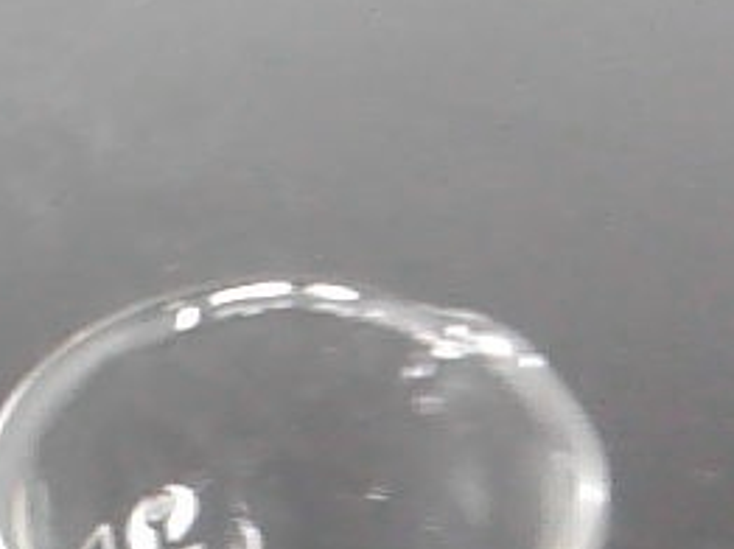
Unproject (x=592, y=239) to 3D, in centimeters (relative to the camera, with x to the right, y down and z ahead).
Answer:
(4.0, -0.6, 25.5)

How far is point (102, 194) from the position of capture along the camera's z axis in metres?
0.26

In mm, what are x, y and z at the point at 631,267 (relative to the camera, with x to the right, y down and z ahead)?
(46, -1, 248)

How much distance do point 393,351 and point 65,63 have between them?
17.0 centimetres

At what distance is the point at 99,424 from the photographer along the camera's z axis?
152 millimetres

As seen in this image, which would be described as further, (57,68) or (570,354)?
(57,68)

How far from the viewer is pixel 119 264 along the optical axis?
9.51 inches

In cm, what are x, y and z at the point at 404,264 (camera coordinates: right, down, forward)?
(0.6, -0.2, 24.6)

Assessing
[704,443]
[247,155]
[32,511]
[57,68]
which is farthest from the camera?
[57,68]

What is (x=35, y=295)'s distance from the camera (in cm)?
23.3

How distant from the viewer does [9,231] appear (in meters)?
0.25

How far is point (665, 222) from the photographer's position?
26.0 centimetres

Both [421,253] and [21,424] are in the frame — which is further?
[421,253]

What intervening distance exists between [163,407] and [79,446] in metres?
0.01

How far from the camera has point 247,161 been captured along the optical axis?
0.27 meters

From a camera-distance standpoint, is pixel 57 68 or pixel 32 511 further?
pixel 57 68

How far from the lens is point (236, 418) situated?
0.16 m

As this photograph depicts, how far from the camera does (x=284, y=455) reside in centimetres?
16.4

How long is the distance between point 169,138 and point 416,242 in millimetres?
59

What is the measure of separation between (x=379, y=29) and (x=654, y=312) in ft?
0.37

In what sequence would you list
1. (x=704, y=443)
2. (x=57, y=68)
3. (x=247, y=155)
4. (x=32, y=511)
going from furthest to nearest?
(x=57, y=68) → (x=247, y=155) → (x=704, y=443) → (x=32, y=511)

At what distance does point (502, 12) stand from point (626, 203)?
82mm

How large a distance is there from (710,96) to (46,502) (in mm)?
199
